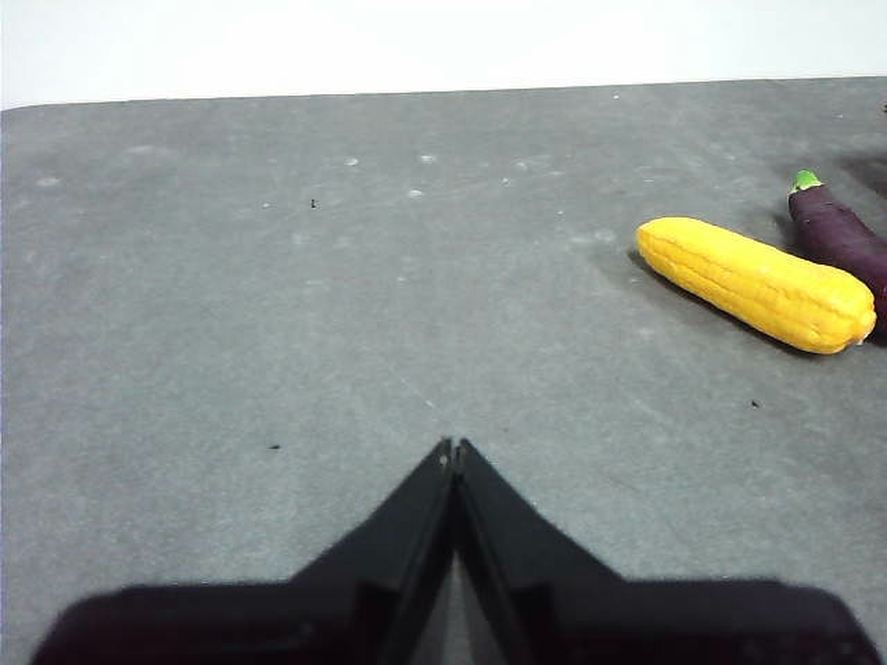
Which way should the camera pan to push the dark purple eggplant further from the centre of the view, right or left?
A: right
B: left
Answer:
B
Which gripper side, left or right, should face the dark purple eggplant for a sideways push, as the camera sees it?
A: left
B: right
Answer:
B
